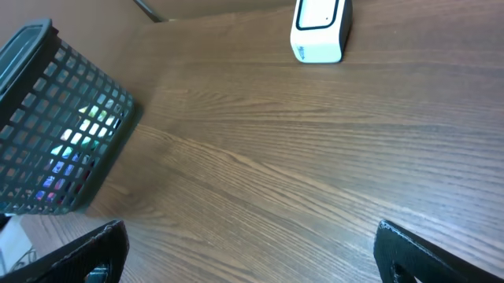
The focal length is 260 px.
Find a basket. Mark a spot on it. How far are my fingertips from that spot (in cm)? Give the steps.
Where the fingertips would meet: pixel (249, 233), depth ~ 9.5 cm
Basket: pixel (35, 86), depth ~ 49.8 cm
Ahead = object depth - fingertip depth = 49.8 - 9.5 = 40.3 cm
Right of the fingertips ~ -42.1 cm
Down from the fingertips ~ -14.0 cm
Straight-line distance = sqrt(ahead**2 + right**2 + down**2) = sqrt(40.3**2 + (-42.1)**2 + (-14.0)**2) = 59.9 cm
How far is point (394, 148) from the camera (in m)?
0.354
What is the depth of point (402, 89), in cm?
38.3
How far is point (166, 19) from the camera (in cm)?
95.7
